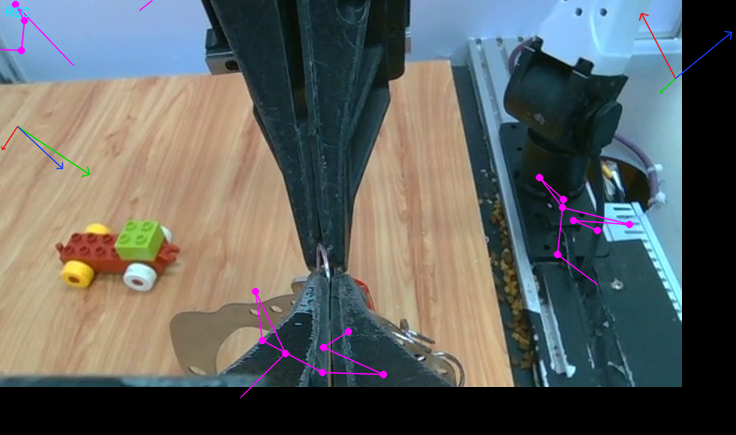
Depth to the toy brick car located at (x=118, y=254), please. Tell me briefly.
The camera is 45.9cm from the toy brick car located at (x=118, y=254).
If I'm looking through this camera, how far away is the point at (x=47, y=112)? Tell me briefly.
Maybe 70.9cm.
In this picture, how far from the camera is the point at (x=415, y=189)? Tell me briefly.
Looks like 54.3cm.
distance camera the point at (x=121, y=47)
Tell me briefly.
Maybe 79.8cm.
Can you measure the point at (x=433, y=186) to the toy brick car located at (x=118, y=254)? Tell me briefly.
About 31.7cm apart.
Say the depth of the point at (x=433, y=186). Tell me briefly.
I'd say 54.5cm.
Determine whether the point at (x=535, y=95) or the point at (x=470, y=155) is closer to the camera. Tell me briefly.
The point at (x=535, y=95) is closer to the camera.
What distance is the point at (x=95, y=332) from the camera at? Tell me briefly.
Around 44.3cm.
